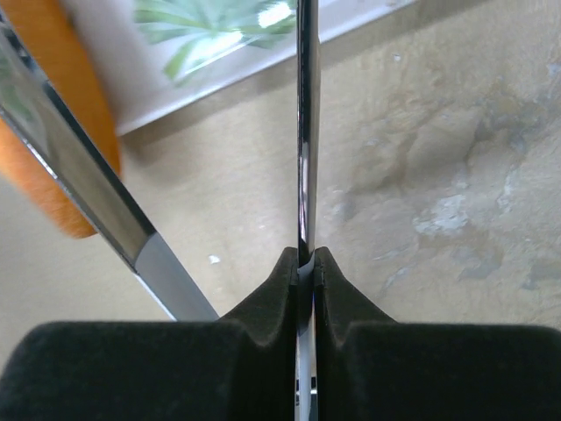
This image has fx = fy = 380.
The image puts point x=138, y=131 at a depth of 19.3 cm.
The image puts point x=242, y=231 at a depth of 20.1 cm.
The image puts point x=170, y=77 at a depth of 16.9 cm.
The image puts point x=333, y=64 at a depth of 14.9 cm.
